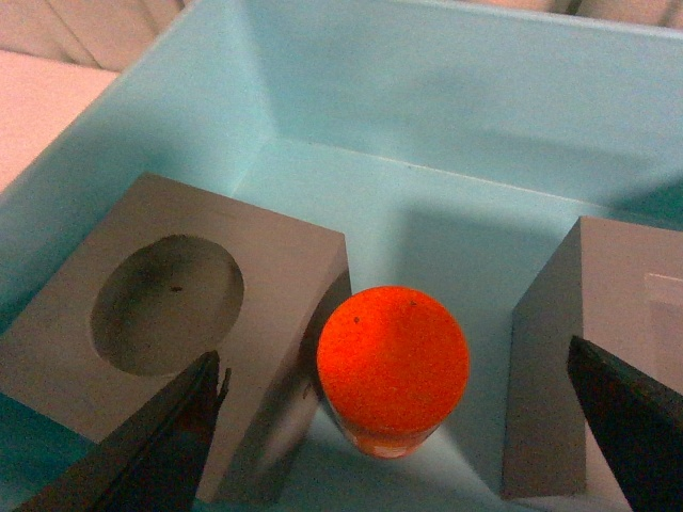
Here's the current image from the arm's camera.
Which is closer: pixel (495,363), pixel (454,141)?

Pixel (495,363).

What's the camera depth reading for pixel (16,85)?

35.2 centimetres.

Which has the lower depth value, pixel (125,35) or pixel (142,180)?

Pixel (142,180).

What is the depth value of pixel (628,152)?

21.9 centimetres.

